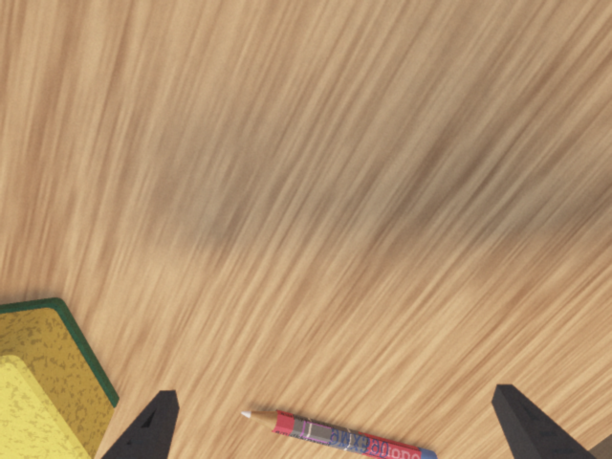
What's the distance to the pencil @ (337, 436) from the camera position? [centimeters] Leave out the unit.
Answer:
22.2
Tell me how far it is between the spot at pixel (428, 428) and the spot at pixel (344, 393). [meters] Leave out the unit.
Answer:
0.057
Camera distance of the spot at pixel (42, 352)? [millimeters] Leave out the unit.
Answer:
165
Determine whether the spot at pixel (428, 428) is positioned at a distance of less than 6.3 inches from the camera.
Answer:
No
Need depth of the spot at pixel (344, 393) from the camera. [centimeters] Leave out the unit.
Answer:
21.8
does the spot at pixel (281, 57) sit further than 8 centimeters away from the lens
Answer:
Yes
